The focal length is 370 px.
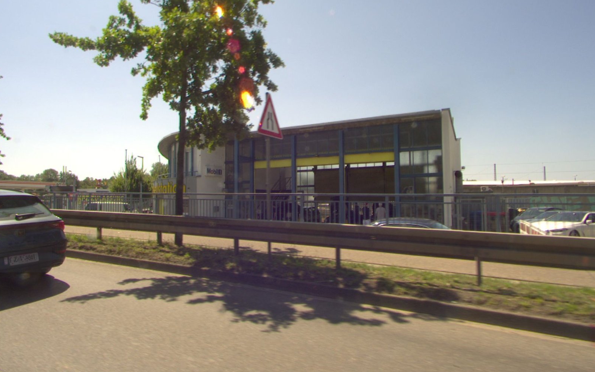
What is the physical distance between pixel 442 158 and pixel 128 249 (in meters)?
16.3

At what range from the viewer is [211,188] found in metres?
23.8

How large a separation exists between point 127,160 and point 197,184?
50.6 feet

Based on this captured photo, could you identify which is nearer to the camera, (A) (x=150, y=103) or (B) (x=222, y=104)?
(B) (x=222, y=104)

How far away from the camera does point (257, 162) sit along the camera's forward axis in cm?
2404

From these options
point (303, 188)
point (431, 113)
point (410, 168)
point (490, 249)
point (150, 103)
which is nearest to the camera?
point (490, 249)

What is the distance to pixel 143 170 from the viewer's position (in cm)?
3825

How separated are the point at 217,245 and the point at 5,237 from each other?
4.69 metres

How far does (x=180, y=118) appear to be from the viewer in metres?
7.84

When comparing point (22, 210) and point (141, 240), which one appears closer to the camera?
point (22, 210)

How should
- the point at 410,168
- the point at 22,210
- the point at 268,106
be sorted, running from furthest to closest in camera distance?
the point at 410,168, the point at 268,106, the point at 22,210

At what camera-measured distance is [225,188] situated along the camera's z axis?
2491 centimetres

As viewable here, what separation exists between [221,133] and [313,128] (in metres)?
13.2

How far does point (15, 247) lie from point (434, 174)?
18140 millimetres

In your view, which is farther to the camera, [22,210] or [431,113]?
[431,113]

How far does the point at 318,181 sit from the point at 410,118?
14918 mm

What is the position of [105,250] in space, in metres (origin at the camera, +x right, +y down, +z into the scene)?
(-3.94, 1.26, 7.32)

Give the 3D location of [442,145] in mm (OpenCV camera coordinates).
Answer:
(7328, -1966, 18997)

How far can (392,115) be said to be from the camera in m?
19.7

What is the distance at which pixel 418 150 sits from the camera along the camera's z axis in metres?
19.6

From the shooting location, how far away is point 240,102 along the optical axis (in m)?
7.40

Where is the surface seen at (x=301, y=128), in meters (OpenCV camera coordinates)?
(0.23, -3.30, 21.70)

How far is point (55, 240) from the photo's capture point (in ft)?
16.7
